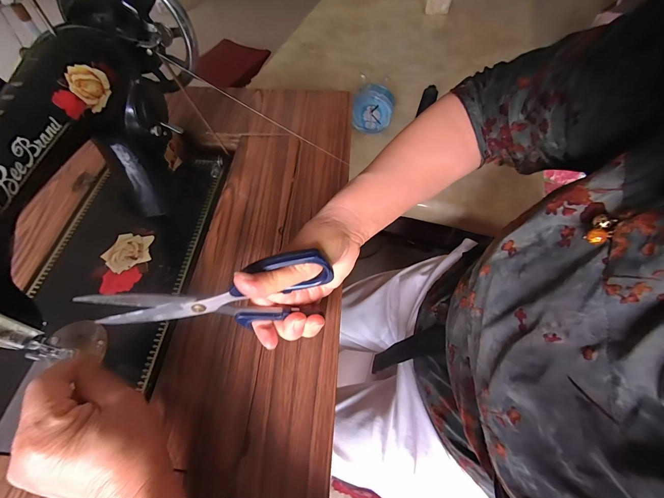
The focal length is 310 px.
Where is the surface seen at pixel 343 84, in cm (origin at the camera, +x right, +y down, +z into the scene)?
(3.8, -54.9, 103.1)

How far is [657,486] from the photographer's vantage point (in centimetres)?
14.7

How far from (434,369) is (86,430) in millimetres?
333

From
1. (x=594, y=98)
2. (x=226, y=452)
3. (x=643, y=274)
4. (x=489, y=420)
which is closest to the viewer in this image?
(x=643, y=274)

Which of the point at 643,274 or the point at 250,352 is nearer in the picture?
the point at 643,274

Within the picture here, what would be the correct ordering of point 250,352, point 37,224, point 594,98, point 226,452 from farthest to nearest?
point 37,224 > point 250,352 > point 226,452 > point 594,98

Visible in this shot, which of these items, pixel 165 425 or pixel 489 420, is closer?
pixel 489 420

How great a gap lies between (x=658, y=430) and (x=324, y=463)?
0.710 ft

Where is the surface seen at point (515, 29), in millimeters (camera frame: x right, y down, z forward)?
(682, -817, 1150)

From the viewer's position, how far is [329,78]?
1036 mm

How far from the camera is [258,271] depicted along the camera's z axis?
21.8 cm

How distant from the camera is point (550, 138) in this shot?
0.799 feet

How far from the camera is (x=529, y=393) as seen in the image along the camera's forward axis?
20.7cm

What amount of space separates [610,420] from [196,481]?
29.4 cm

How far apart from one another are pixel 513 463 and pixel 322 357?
0.538 ft

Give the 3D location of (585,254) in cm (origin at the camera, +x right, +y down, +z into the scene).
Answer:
(16.2, 0.3, 19.8)

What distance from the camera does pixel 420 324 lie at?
1.362ft

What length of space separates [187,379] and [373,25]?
1.33 m

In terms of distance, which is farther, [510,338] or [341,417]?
[341,417]

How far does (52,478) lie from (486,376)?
298mm

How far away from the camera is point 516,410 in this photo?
0.21 meters

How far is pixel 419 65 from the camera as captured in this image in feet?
3.40

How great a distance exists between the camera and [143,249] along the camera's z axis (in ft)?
1.21
